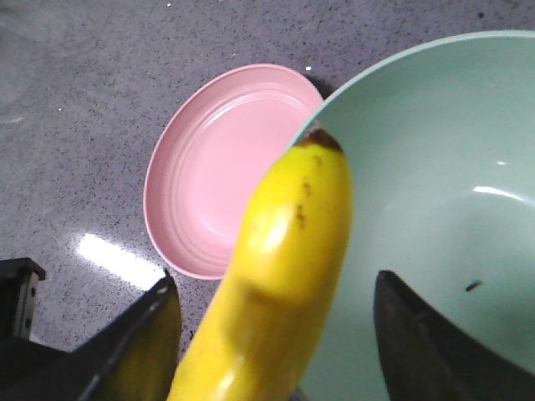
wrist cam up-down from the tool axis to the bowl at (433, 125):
Up: 21 mm.
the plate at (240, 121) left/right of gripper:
Left.
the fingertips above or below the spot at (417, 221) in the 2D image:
Below.
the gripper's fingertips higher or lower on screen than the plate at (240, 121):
Lower.
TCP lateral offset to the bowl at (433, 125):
Right: 99 mm.
